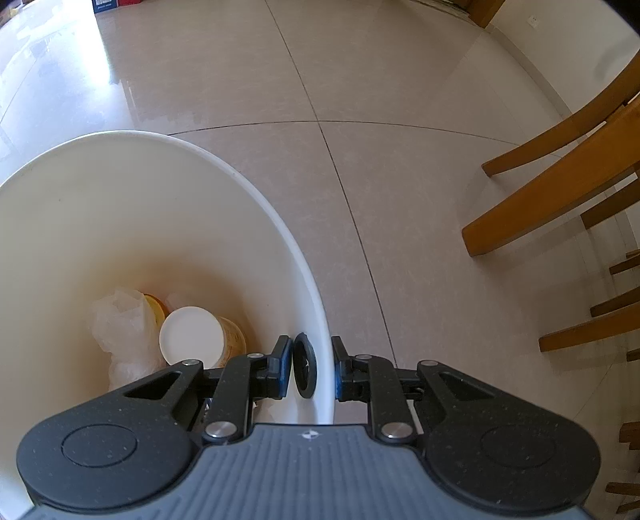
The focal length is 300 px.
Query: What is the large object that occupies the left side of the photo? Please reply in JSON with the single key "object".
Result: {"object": "white bin"}
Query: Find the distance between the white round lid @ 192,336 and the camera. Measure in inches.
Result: 8
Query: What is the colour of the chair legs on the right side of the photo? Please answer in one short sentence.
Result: The chair legs are brown.
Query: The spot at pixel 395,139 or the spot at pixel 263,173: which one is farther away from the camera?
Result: spot at pixel 395,139
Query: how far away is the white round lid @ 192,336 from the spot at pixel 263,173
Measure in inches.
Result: 12
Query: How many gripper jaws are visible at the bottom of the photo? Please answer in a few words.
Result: Two jaws.
